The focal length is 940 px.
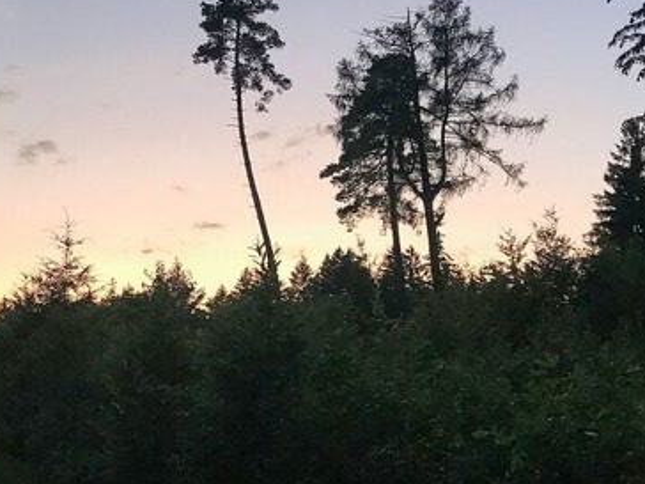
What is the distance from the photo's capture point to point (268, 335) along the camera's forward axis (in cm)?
1374

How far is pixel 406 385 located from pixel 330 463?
1.44 meters

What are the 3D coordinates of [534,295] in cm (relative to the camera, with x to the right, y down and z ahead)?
(521, 130, 2371)

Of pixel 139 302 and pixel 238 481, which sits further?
pixel 139 302

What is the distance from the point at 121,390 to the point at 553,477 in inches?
515

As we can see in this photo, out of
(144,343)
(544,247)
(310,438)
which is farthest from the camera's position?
(544,247)

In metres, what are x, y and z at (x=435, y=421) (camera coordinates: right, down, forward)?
(1.20, 1.92, 10.28)

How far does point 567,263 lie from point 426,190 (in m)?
10.1

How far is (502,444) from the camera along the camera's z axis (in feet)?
28.5

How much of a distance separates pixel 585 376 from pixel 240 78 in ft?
86.8

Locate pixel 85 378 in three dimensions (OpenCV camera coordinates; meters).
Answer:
(-6.78, 3.91, 26.68)

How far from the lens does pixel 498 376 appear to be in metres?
10.7

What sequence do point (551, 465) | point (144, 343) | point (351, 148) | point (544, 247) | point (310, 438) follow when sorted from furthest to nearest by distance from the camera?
1. point (351, 148)
2. point (544, 247)
3. point (144, 343)
4. point (310, 438)
5. point (551, 465)

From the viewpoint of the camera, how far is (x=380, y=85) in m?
34.2

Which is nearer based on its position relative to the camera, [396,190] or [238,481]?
[238,481]

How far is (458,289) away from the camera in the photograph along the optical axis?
22628mm

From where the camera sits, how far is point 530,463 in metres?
8.37

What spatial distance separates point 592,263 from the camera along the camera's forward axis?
25.0 m

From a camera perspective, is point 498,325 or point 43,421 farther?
point 43,421

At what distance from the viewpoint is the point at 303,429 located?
12.3 m

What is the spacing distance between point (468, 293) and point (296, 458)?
10775mm

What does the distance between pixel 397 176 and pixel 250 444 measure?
930 inches

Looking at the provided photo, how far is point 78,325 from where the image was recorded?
29.2 m
